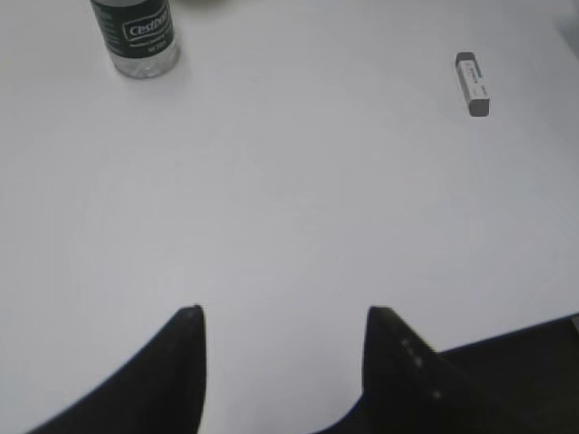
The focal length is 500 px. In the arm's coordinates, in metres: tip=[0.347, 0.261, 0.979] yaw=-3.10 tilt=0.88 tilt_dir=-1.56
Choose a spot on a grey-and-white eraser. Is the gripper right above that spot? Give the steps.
Grey-and-white eraser: at (474, 88)
Spot straight below the gripper: (264, 432)
Offset right in the picture ≈ 0.174 m
Offset up in the picture ≈ 0.270 m
Picture right, in the arm's axes = (cos(yaw), sin(yaw)) = (cos(-3.10), sin(-3.10)) = (-0.999, -0.042)
Picture up, in the arm's axes = (-sin(yaw), cos(yaw)) = (0.042, -0.999)
Move = offset right × picture right + offset up × picture up = 0.174 × (-0.999, -0.042) + 0.270 × (0.042, -0.999) = (-0.162, -0.277) m
Goal = tip + move = (0.347, 0.261) + (-0.162, -0.277) = (0.185, -0.016) m
Distance to move = √((-0.162)² + (-0.277)²) = 0.321 m
Lined up (within 0.02 m)? 0.321 ≥ 0.02, so no
